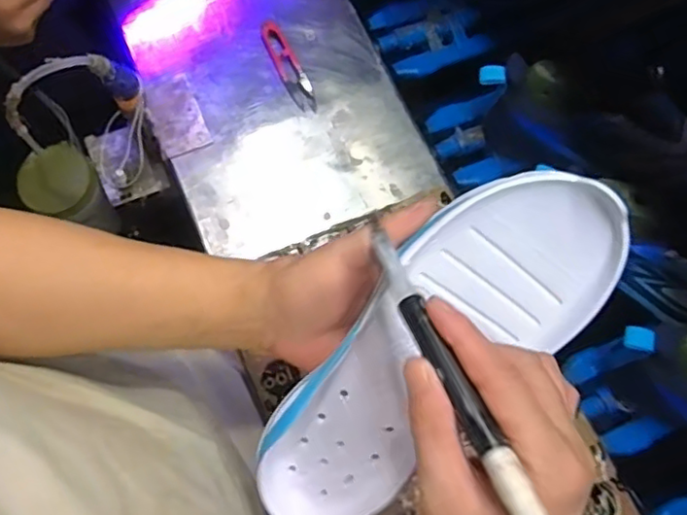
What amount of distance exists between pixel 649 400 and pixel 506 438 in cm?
36.9

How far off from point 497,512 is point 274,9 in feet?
1.77

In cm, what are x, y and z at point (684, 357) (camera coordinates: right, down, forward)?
(26.0, 7.6, 50.1)

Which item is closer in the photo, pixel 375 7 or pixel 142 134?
pixel 142 134

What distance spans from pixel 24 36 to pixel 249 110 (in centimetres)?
22.4

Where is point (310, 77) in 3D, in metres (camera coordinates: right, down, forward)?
(-0.034, -0.182, 0.629)

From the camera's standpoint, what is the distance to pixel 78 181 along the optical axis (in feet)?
2.05

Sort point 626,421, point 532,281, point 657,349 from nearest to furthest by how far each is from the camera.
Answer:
point 532,281, point 657,349, point 626,421

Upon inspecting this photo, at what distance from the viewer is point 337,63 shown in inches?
25.03

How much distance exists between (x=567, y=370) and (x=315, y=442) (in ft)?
0.96

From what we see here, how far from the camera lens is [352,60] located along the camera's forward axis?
2.089 ft

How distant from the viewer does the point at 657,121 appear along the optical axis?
59.5 cm

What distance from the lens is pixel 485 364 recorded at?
0.28 meters

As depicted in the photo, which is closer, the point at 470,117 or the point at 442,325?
the point at 442,325

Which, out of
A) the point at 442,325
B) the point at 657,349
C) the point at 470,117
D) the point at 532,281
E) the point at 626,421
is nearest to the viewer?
the point at 442,325

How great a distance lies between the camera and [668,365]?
0.51 metres

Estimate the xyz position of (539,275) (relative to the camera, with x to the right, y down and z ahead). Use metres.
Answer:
(0.109, 0.010, 0.360)

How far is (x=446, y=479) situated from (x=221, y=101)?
443 mm

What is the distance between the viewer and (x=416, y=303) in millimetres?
311

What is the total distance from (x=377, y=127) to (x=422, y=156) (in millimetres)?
53

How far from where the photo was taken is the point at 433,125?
2.157 feet

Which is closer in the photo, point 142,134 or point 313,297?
point 313,297

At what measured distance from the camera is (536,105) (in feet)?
1.92
